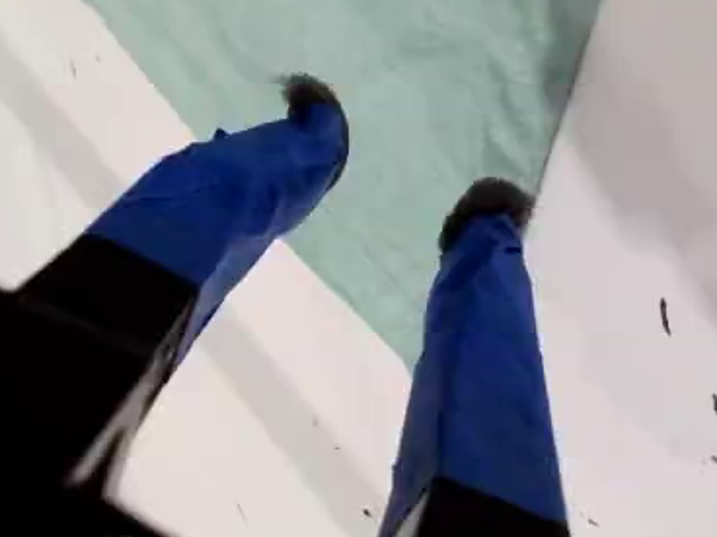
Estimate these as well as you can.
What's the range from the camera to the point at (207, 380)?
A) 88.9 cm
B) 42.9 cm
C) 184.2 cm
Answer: B
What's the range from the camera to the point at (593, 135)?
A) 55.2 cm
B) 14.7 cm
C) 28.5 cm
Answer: C
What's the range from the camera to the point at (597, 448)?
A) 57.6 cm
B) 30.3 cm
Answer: B
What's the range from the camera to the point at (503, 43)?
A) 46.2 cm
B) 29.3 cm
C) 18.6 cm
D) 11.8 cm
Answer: B
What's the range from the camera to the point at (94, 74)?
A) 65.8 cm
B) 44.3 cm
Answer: B
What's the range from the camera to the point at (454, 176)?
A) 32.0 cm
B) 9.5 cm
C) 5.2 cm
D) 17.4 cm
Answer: A
